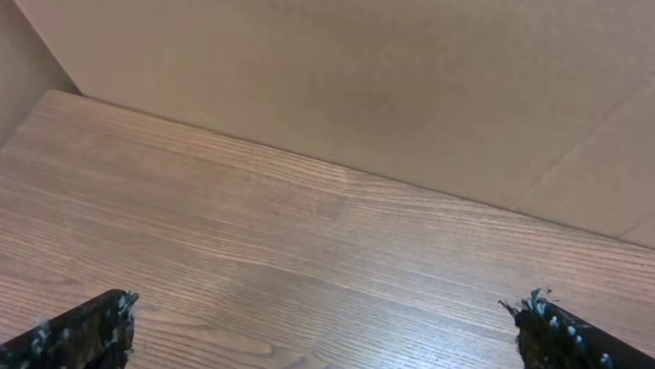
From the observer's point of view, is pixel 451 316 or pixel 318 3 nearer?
pixel 318 3

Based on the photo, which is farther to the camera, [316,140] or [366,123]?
[316,140]

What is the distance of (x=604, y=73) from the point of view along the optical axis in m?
0.324

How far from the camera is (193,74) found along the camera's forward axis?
504mm

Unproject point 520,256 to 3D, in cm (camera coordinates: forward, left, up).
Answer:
(52.2, -25.4, -9.4)

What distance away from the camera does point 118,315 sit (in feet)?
0.296

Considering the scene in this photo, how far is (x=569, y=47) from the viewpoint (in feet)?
1.030

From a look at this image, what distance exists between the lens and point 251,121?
555 mm

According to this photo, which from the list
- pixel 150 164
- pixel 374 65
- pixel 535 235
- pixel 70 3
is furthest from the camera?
pixel 150 164

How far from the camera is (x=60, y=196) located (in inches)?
21.91

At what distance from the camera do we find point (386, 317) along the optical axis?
1.601 ft

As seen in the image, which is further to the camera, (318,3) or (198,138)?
(198,138)

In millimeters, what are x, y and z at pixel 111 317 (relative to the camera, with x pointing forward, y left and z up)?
(87, 47, -29)

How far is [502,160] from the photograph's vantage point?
463 mm

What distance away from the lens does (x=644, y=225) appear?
48.9cm

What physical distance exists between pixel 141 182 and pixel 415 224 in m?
0.387

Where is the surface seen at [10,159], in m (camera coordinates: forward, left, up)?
(0.582, 0.463, 0.037)

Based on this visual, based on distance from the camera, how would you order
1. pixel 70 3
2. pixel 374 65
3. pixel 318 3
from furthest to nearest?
pixel 70 3 > pixel 374 65 > pixel 318 3

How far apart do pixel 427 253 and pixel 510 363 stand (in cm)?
15.6

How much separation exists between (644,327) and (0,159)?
0.896 metres

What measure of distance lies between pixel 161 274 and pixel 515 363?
442 mm

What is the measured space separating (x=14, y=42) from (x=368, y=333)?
649 millimetres

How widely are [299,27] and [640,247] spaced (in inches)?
20.78
